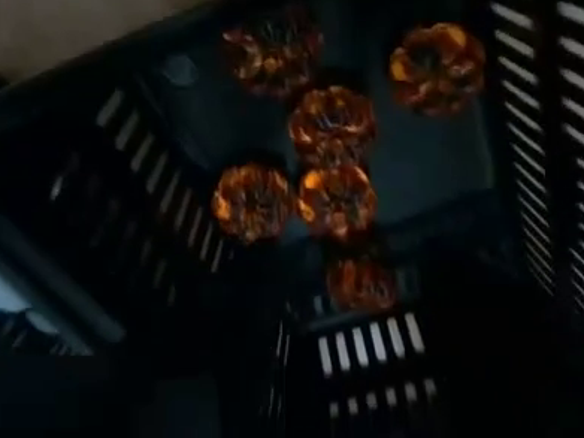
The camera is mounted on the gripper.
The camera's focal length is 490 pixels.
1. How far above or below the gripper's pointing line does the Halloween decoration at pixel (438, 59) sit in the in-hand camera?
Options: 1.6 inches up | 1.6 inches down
1.6 inches up
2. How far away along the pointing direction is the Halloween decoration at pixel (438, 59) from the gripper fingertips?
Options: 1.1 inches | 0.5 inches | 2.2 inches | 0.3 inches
1.1 inches
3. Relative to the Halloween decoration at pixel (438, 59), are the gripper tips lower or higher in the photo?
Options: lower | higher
lower
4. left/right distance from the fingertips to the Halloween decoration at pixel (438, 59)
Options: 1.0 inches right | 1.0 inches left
1.0 inches right
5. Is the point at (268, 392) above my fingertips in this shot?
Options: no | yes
no
